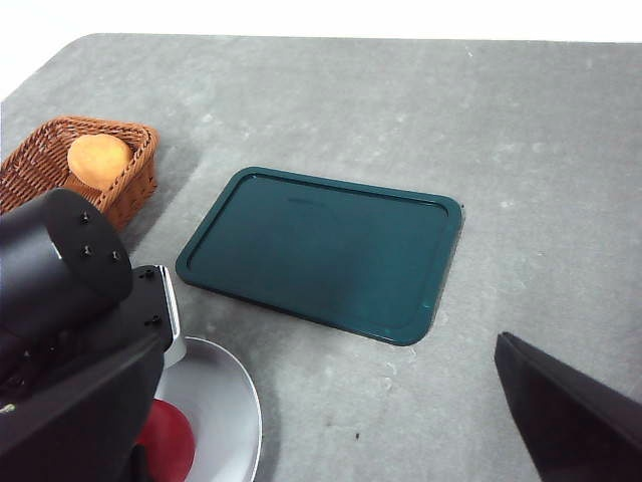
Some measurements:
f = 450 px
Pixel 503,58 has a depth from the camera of 56.8 centimeters.
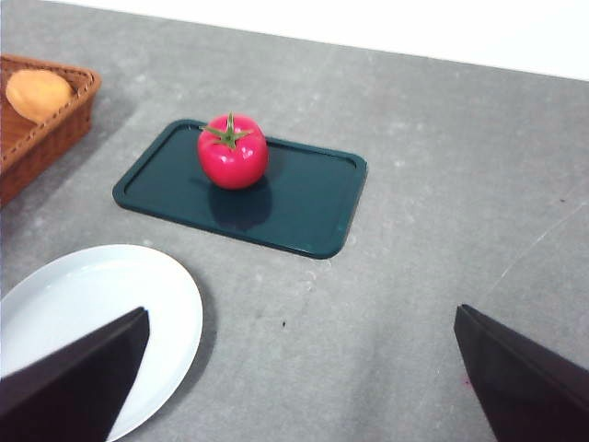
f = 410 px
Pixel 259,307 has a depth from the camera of 38.1 centimeters.
